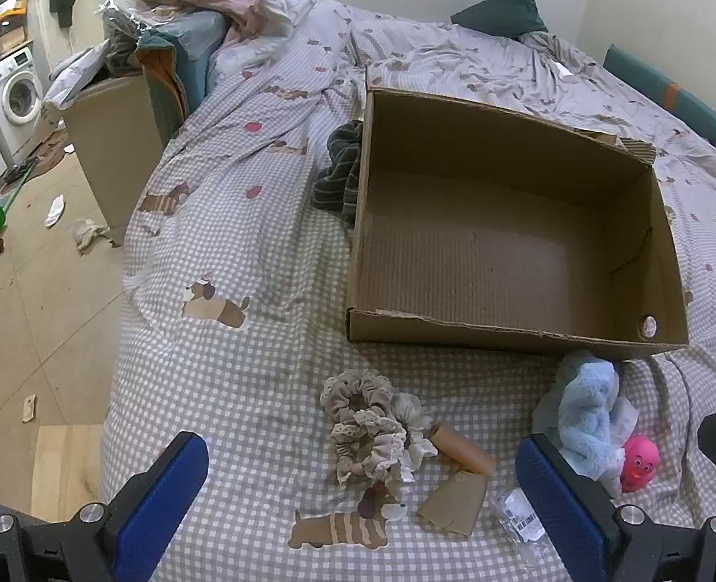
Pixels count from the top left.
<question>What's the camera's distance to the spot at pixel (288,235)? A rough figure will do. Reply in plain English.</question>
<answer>Along the camera's viewing axis, the spot at pixel (288,235) is 0.36 metres out.</answer>
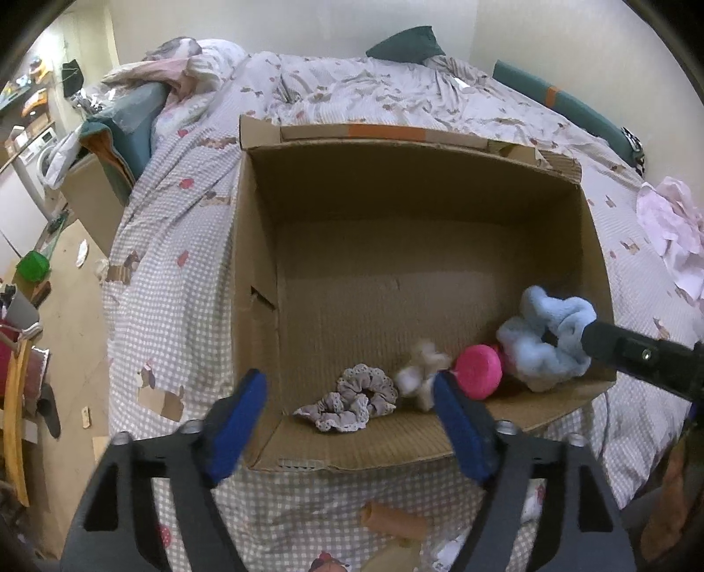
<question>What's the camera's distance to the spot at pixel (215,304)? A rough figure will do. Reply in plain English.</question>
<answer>Along the camera's viewing axis, the spot at pixel (215,304) is 0.25 metres out.</answer>
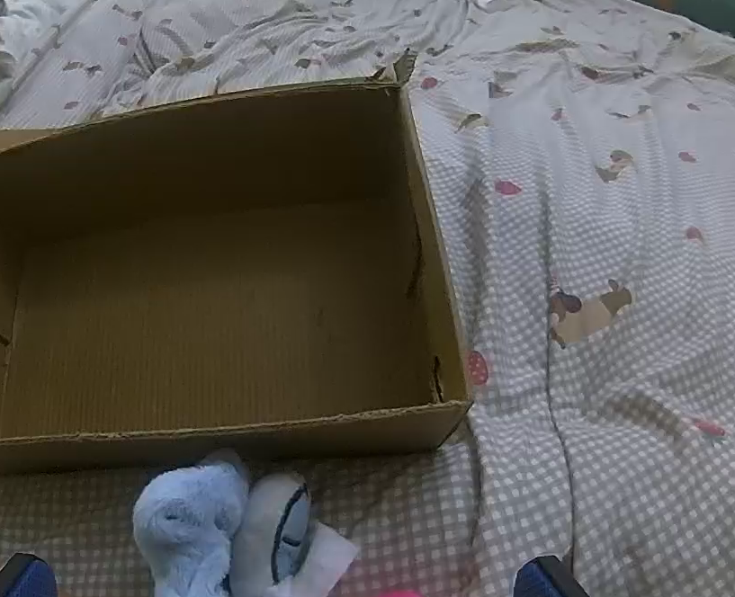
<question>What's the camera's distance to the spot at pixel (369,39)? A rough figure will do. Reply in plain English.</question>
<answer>Along the camera's viewing axis, the spot at pixel (369,39) is 0.91 metres out.</answer>
